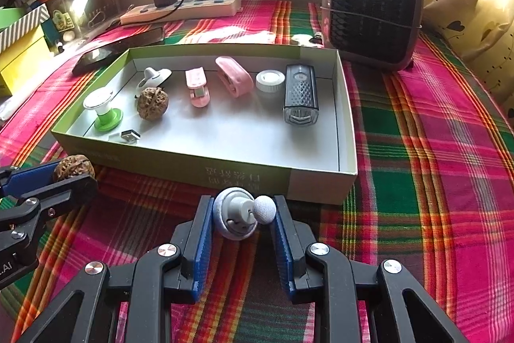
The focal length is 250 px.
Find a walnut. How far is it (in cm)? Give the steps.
Pixel: (154, 99)
Opposite edges: (152, 87), (152, 120)
Size in pixels = 120 - 87 = 33 px
Physical size ≈ 2.9 cm
Distance = focal length * physical size / size in pixels = 250 * 2.9 / 33 = 22.0 cm
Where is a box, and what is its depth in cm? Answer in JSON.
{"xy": [231, 142], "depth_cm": 19.3}
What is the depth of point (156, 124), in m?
0.217
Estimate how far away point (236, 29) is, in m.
0.353
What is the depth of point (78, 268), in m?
0.128
